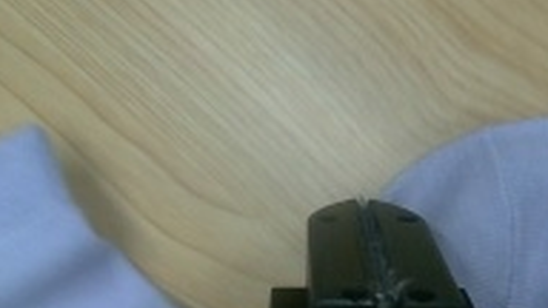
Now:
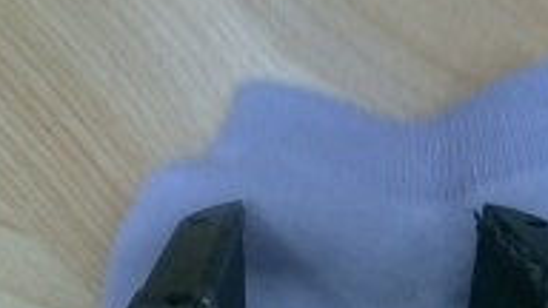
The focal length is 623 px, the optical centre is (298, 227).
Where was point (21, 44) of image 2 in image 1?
[222, 43]
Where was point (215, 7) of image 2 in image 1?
[399, 4]
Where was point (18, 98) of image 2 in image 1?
[225, 92]
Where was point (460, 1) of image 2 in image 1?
out of view
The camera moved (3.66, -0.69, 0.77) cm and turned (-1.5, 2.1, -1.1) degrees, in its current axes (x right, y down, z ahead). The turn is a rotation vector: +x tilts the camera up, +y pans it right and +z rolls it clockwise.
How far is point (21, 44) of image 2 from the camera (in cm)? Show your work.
Match in image 1: (222, 43)
Lens distortion: small
Without the rotation = (222, 43) rotated by (1.5, -2.1, 1.1) degrees = (202, 22)
Disparity in x = 202 - 21 = 181 px
Pixels from centre = 202 - 298 = -96 px
Depth = (focal length * move right - pixels from centre * move ahead) / disparity = (623 * 3.66 - (-96) * 0.77) / 181 = (2280.18 - (-73.92)) / 181 = 2354.1 / 181 = 13.0 cm
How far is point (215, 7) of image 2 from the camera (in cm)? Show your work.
Match in image 1: (399, 4)
Lens distortion: small
Without the rotation = (399, 4) rotated by (1.5, -2.1, 1.1) degrees = (381, -12)
Disparity in x = 381 - 215 = 166 px
Pixels from centre = 381 - 298 = 83 px
Depth = (focal length * move right - pixels from centre * move ahead) / disparity = (623 * 3.66 - 83 * 0.77) / 166 = (2280.18 - 63.91) / 166 = 2216.27 / 166 = 13.4 cm
